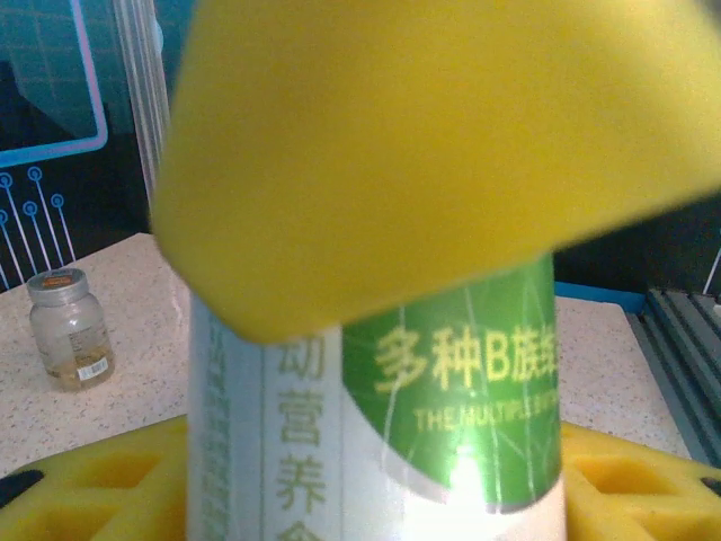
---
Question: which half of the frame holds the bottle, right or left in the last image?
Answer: left

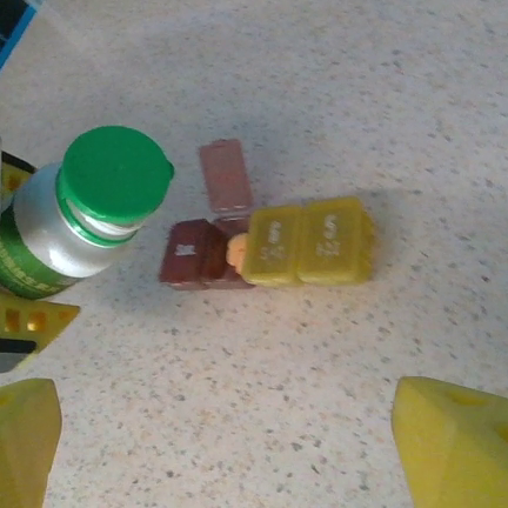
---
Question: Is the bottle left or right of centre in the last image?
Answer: left

